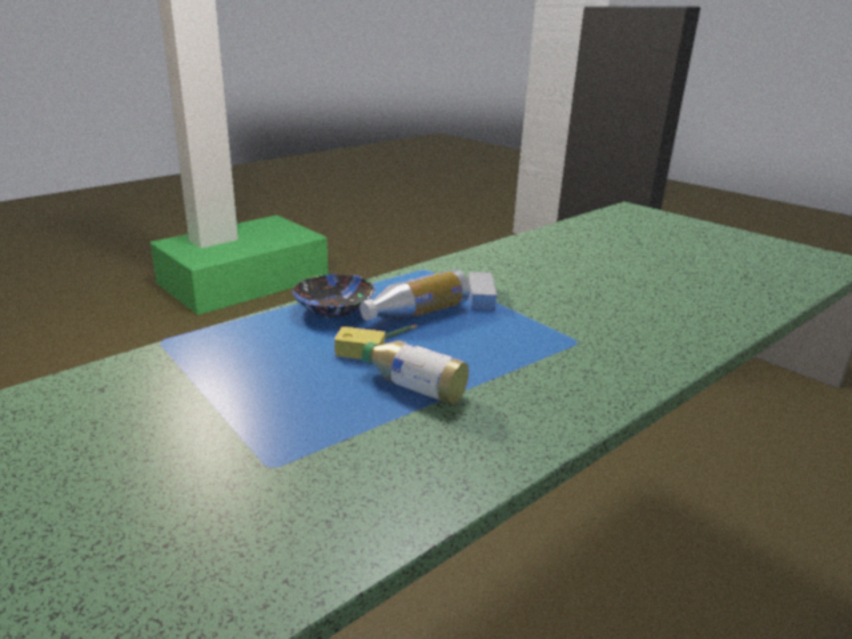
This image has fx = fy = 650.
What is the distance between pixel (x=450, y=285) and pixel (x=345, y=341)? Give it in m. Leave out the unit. 0.23
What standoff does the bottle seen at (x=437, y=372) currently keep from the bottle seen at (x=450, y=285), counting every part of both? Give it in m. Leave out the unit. 0.10
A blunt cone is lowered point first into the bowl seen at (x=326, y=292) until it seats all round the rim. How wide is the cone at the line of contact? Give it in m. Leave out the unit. 0.13
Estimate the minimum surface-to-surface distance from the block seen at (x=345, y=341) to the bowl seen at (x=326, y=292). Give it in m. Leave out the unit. 0.06
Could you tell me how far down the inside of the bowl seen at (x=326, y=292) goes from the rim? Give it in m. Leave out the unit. 0.03
